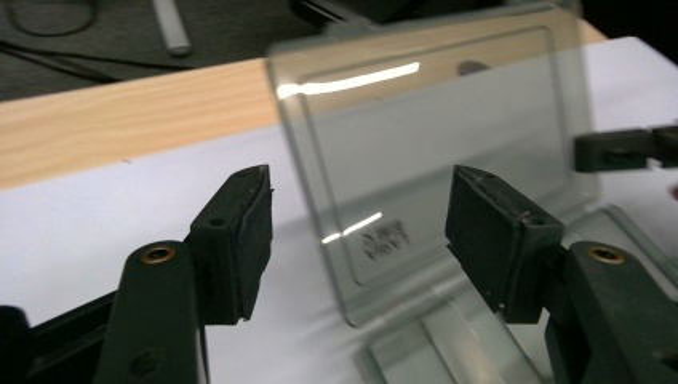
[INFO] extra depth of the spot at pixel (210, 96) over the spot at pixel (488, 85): 9.4 centimetres
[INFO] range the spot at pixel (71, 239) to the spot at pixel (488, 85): 25.8 centimetres
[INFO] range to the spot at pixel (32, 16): 114.5 centimetres
